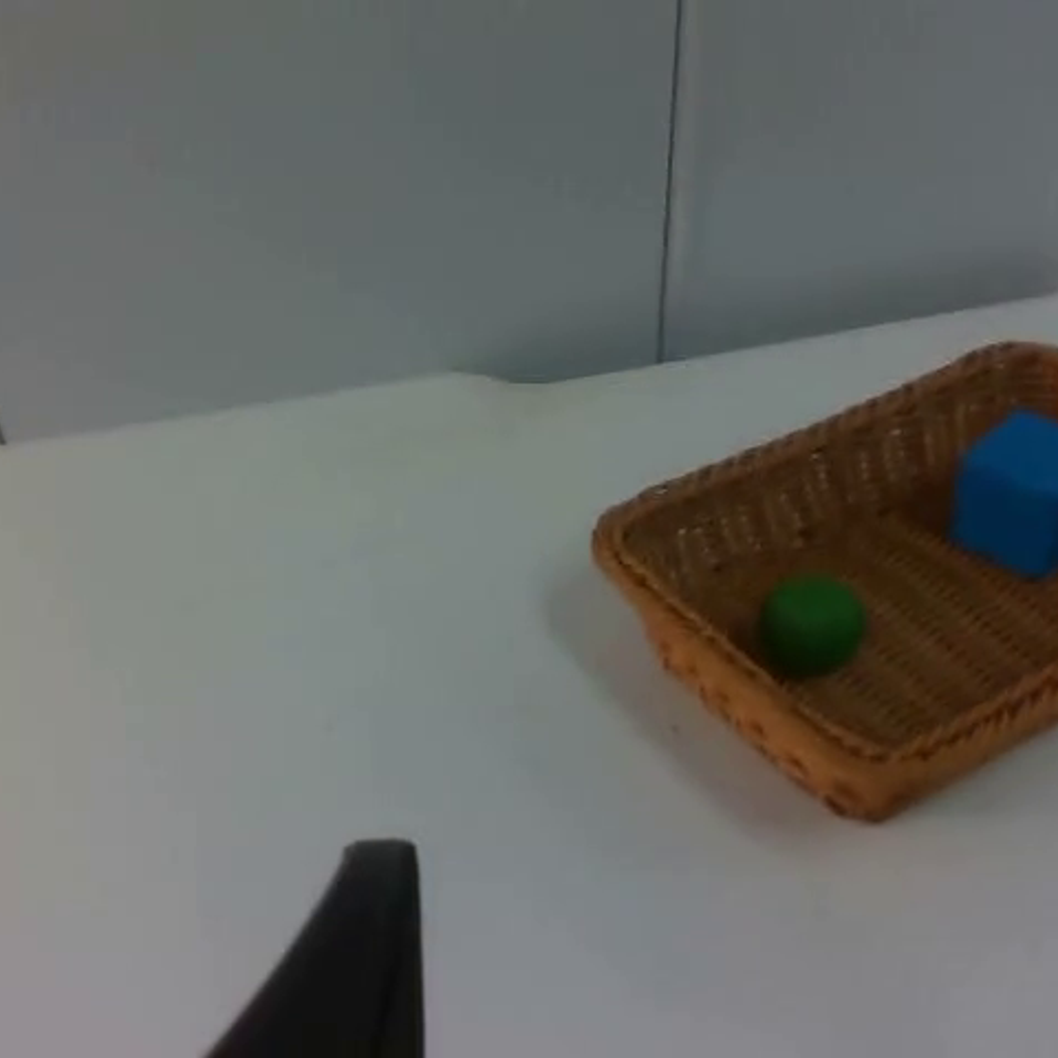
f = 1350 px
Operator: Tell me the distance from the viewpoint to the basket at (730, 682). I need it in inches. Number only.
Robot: 21.0
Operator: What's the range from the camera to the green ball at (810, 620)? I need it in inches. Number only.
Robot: 22.4
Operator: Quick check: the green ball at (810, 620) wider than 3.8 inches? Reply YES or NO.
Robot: NO.
